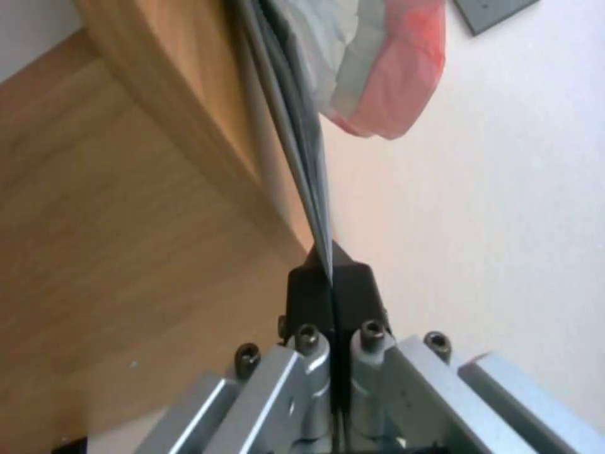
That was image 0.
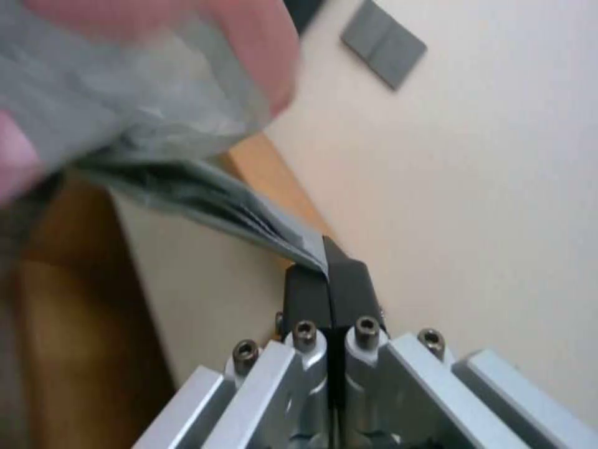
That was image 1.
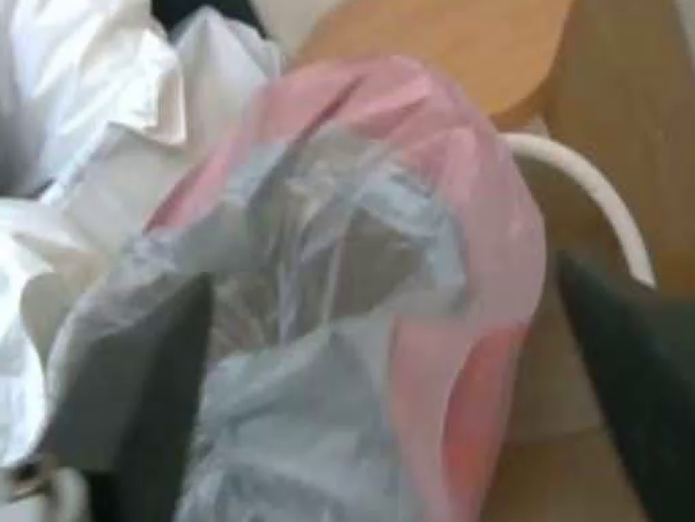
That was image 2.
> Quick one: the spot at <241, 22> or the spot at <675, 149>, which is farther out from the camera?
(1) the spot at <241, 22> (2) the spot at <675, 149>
1
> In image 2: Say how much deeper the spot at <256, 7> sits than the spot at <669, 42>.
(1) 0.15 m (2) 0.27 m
2
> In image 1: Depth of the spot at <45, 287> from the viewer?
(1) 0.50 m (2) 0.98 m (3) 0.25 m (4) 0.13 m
1
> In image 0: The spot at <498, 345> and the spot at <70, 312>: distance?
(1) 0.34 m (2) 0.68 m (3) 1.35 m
1
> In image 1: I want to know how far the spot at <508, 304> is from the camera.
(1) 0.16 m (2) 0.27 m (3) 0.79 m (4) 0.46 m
4
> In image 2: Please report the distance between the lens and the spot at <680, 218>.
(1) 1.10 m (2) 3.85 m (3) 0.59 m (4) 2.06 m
3
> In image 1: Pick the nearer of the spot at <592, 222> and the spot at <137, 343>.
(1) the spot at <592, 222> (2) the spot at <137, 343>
1
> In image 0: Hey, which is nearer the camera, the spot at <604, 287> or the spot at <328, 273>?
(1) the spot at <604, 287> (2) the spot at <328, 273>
2
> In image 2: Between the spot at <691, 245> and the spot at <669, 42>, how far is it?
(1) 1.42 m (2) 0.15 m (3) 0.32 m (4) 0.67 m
2
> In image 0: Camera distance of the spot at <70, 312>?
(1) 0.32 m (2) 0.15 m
2
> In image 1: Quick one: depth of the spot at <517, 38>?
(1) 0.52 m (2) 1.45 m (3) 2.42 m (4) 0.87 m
1
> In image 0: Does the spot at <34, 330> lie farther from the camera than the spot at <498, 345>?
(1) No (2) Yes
1
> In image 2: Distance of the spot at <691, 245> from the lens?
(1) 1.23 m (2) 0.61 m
2
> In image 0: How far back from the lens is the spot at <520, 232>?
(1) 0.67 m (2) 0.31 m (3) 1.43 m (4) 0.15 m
2
